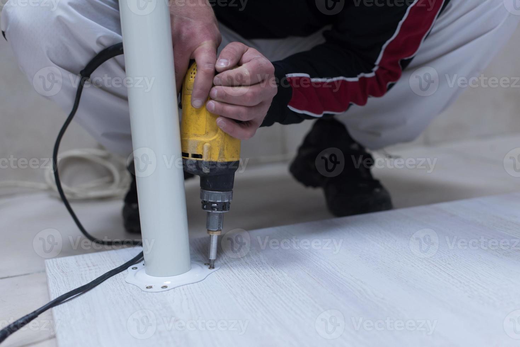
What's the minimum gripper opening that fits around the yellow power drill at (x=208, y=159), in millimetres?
approximately 67 millimetres
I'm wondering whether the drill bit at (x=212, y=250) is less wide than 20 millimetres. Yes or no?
yes
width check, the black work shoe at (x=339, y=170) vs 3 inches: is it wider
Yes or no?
yes
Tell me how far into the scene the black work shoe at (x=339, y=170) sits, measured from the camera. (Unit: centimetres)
approximately 126.7 centimetres
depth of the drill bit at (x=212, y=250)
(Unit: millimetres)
approximately 884 millimetres
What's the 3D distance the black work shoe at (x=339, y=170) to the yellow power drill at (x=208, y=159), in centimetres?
approximately 48.2 centimetres
